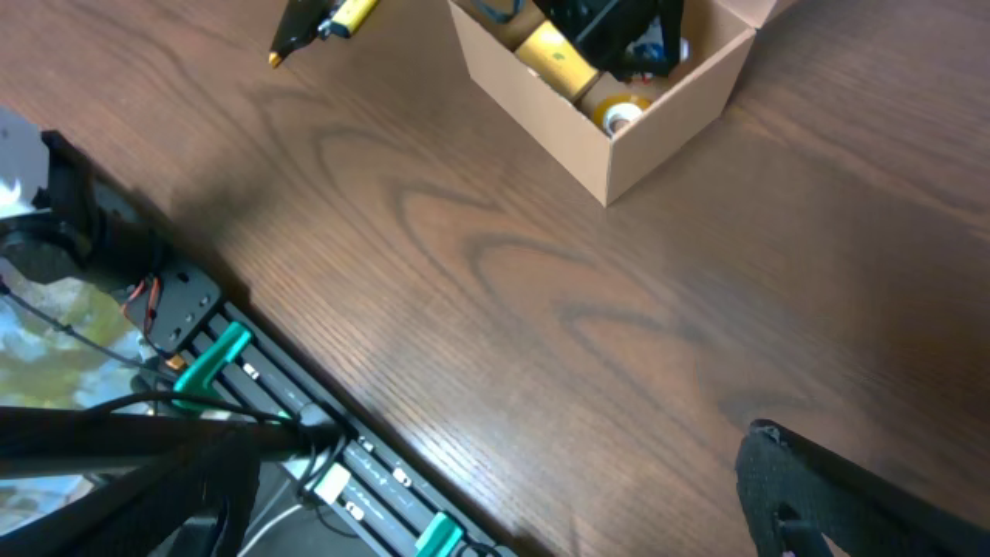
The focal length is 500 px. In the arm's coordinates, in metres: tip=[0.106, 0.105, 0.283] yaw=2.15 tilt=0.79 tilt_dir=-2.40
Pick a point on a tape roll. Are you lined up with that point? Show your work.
Tape roll: at (621, 109)
Going straight down, the gripper lands at: (559, 460)
Gap right in the image ~ 0.065 m
Gap up in the image ~ 0.285 m
Image right, in the arm's axes = (cos(yaw), sin(yaw)) = (cos(2.15), sin(2.15)) = (-0.547, 0.837)
Image up, in the arm's axes = (-sin(yaw), cos(yaw)) = (-0.837, -0.547)
Move = gap right * image right + gap up * image up = 0.065 * (-0.547, 0.837) + 0.285 * (-0.837, -0.547) = (-0.274, -0.101) m
New position = tip + move = (0.106, 0.105) + (-0.274, -0.101) = (-0.168, 0.004) m
Length of the move = sqrt((-0.274)**2 + (-0.101)**2) = 0.292 m
Lined up (within 0.02 m)? 0.292 >= 0.02, so no
